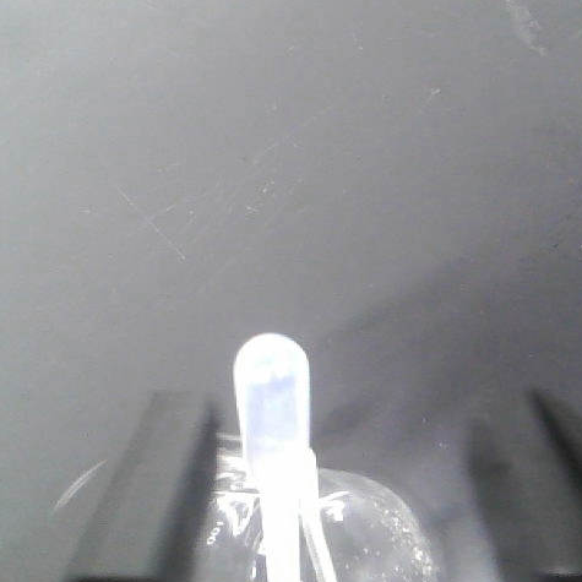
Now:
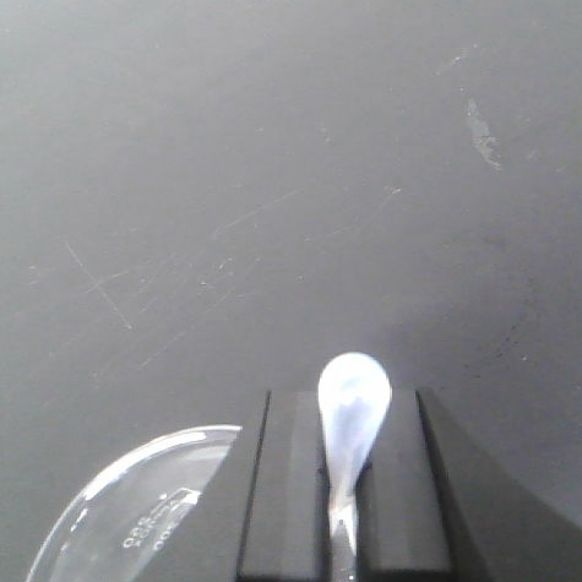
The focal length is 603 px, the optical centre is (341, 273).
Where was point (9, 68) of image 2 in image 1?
[42, 20]
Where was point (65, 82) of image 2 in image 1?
[96, 26]
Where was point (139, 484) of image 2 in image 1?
hidden
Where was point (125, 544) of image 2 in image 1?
hidden
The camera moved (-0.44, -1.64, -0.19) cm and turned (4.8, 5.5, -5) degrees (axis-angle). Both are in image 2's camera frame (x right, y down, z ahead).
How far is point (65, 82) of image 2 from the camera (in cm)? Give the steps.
Same point in image 1: (96, 26)
Lens distortion: small
Corrected for the turn = (96, 26) rotated by (-4.8, -5.5, 5) degrees = (56, 51)
Disparity in y = 51 − 82 = -31 px
Pixels from centre = 51 − 273 = -222 px
Depth = (focal length × move down − pixels from centre × move ahead) / disparity = (603 × (-1.64) − (-222) × (-0.19)) / (-31) = (-988.92 − 42.18) / (-31) = -1031.1 / (-31) = 33.3 cm
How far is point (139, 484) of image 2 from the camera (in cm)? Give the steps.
Same point in image 1: hidden, so can't triangulate
Estimated depth ≈ 21.7 cm
